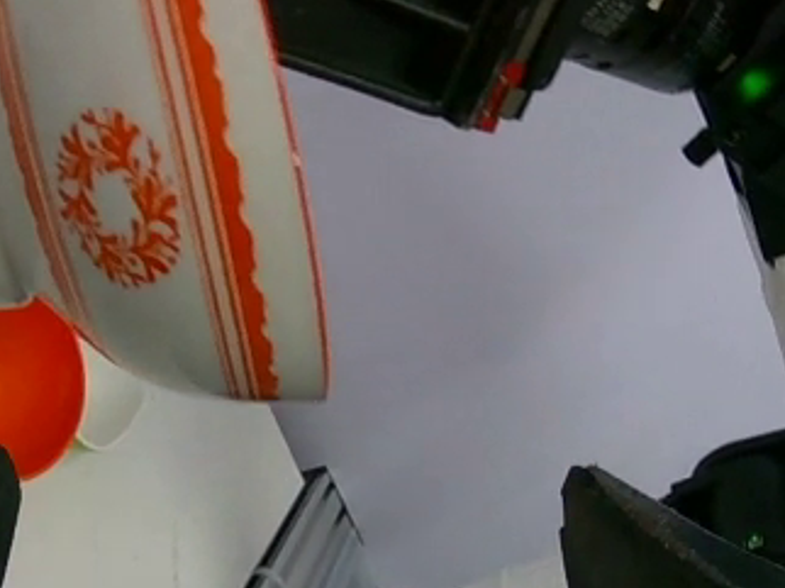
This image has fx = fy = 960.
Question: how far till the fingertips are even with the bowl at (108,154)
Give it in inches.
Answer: 1.2 inches

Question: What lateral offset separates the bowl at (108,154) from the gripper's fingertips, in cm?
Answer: left: 2.6 centimeters

